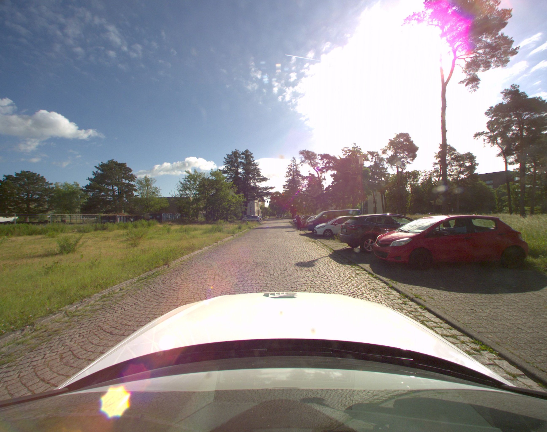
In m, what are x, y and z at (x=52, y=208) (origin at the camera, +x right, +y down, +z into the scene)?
(-71.88, -1.92, 65.35)

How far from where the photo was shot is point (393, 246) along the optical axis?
5990mm

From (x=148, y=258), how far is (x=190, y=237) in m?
7.30

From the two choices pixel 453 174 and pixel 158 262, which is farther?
pixel 453 174

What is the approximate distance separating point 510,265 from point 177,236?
15.6m

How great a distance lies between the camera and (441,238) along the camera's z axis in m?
5.75

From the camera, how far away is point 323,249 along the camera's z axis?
9439 mm

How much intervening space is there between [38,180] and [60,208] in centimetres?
1512

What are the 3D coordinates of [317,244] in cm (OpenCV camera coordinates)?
(220, 160, 1112)

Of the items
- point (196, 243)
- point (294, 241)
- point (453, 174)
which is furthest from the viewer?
point (453, 174)

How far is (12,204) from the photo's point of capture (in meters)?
62.4

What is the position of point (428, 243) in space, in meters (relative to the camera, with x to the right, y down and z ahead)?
(4.21, 0.79, 5.73)

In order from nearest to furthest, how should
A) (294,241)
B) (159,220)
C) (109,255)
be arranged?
(109,255) → (294,241) → (159,220)

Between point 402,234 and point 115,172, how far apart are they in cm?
7772

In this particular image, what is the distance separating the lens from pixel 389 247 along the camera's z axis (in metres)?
6.05

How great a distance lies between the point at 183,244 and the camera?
10.5 metres

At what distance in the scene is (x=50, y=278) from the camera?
4.87 metres

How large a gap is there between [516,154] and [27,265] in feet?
193

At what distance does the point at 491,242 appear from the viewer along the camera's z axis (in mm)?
5679

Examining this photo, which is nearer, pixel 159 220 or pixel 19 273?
pixel 19 273

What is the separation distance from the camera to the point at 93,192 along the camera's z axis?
2198 inches

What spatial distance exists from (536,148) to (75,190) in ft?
346

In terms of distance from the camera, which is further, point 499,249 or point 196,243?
point 196,243
